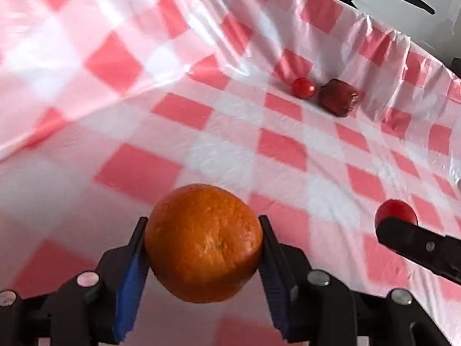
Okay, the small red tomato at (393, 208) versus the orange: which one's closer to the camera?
The orange
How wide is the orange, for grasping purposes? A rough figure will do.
~40 mm
